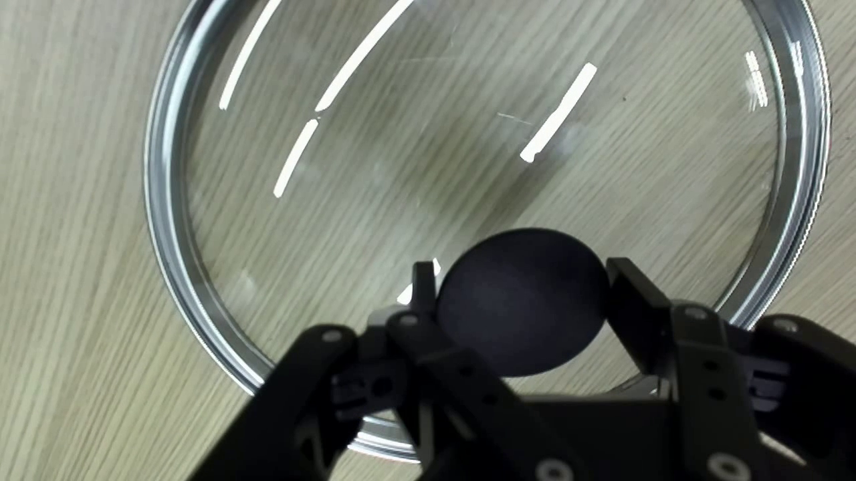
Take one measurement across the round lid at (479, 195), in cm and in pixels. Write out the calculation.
Actual size ≈ 28.6 cm
Endpoints: (149, 195), (816, 195)
Size in pixels = 816 - 149 = 667 px
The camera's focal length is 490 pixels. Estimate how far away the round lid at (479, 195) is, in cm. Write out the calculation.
Distance = focal length × actual size / size in pixels = 490 × 28.6 / 667 = 21.0 cm
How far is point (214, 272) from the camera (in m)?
0.23
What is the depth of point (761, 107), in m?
0.21
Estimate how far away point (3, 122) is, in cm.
18.9
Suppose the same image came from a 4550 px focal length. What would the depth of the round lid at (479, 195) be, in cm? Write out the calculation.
Distance = focal length × actual size / size in pixels = 4550 × 28.6 / 667 = 195.1 cm
